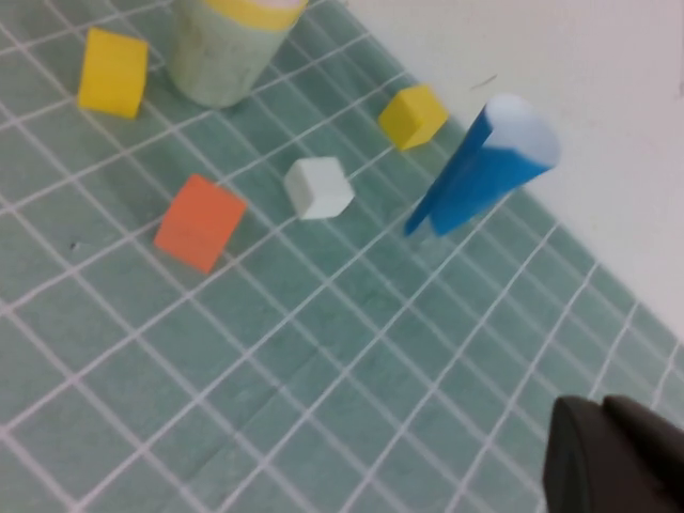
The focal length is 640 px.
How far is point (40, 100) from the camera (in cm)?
40.2
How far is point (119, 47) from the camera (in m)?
0.400
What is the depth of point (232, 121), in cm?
47.0
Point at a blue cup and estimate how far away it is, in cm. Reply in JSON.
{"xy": [509, 146], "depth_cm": 38.2}
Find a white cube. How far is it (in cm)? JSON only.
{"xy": [319, 189], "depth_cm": 43.6}
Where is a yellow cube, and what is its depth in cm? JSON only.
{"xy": [114, 61], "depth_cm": 39.5}
